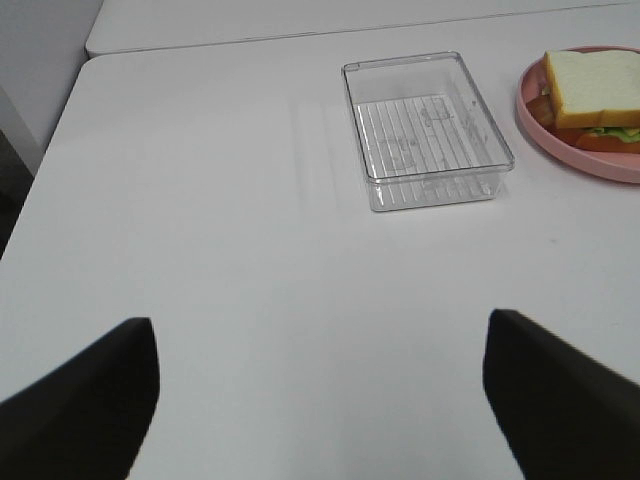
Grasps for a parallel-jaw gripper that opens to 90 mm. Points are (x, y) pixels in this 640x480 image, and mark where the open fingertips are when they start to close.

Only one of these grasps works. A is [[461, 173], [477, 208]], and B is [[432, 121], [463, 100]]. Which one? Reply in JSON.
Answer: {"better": "A", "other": "too_narrow"}

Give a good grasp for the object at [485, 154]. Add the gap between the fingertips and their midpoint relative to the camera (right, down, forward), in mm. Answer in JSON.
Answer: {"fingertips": [[451, 125], [501, 125]], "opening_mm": 51, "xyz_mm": [165, -96, 516]}

